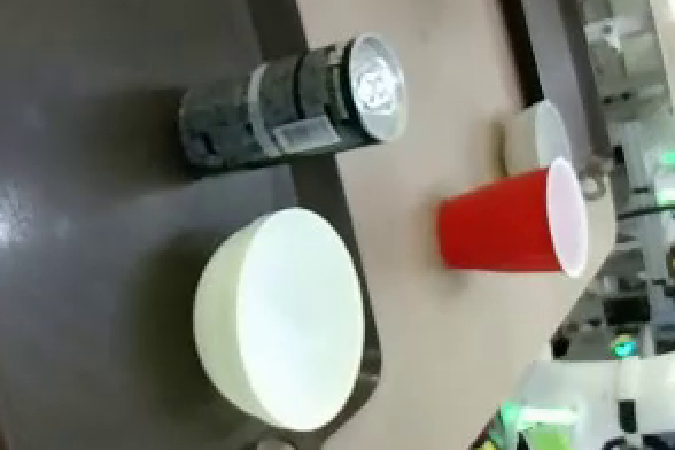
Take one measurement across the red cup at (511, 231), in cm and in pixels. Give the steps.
True size: about 7.5 cm
Opposite edges: (511, 177), (511, 269)
Size in pixels = 269 - 177 = 92 px
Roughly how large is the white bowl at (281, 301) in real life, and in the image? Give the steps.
True size: about 10.4 cm
Opposite edges: (277, 212), (277, 425)
Size in pixels = 425 - 212 = 213 px
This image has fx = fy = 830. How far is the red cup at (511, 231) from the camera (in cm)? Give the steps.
Distance = focal length * true size / size in pixels = 830 * 7.5 / 92 = 67.7 cm
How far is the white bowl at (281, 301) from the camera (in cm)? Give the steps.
Distance = focal length * true size / size in pixels = 830 * 10.4 / 213 = 40.5 cm
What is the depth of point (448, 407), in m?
0.660
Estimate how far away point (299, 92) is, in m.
0.378
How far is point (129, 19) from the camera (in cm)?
42.6
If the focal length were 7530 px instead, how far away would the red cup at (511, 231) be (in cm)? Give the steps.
Distance = focal length * true size / size in pixels = 7530 * 7.5 / 92 = 613.9 cm
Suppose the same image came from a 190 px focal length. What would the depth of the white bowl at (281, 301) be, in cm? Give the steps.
Distance = focal length * true size / size in pixels = 190 * 10.4 / 213 = 9.3 cm
